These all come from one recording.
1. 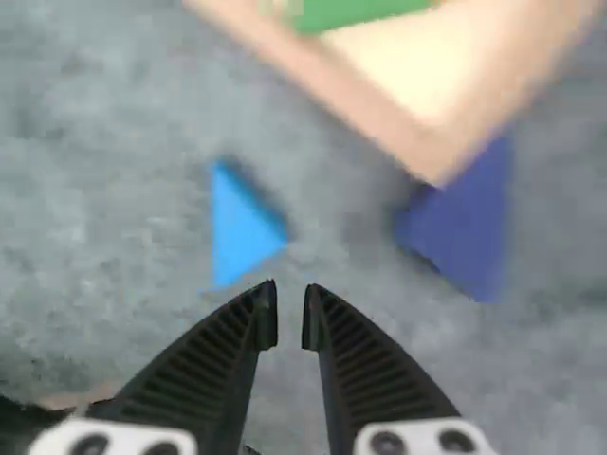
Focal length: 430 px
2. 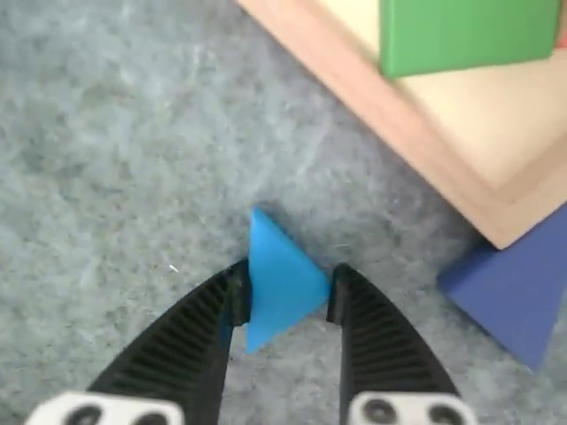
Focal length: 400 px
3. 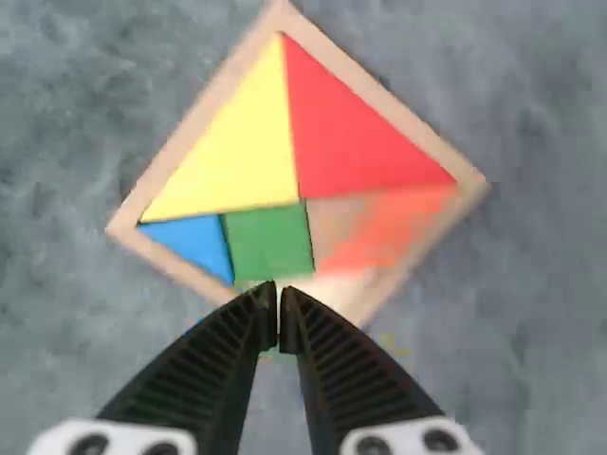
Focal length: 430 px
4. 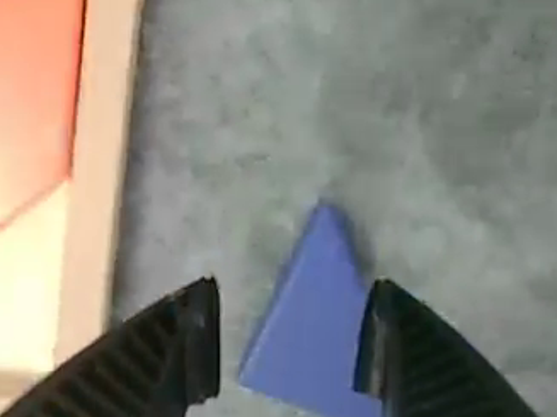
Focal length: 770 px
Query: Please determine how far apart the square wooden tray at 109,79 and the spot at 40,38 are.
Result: 1.6 cm
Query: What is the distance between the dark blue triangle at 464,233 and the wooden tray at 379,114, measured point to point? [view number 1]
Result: 5.1 cm
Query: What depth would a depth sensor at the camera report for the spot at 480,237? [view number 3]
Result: 21.4 cm
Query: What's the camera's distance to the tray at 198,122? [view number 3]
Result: 18.9 cm
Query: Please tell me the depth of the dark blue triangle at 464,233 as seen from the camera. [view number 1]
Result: 14.3 cm
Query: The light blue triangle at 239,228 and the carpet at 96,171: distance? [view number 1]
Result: 5.1 cm
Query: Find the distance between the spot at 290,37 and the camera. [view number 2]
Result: 9.0 cm
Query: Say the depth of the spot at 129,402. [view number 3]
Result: 8.2 cm
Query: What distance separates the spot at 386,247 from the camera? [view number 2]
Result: 12.0 cm
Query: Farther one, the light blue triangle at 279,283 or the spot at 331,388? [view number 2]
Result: the spot at 331,388
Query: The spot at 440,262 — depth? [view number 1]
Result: 14.9 cm
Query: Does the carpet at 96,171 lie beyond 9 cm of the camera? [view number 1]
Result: yes
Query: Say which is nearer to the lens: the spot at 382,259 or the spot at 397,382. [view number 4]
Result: the spot at 397,382
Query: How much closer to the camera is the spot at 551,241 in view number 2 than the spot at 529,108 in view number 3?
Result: 8.9 cm
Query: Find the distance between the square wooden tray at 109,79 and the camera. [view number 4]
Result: 15.5 cm
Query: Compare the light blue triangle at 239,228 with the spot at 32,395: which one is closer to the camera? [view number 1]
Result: the light blue triangle at 239,228
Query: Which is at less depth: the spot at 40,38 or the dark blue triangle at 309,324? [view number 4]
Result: the spot at 40,38
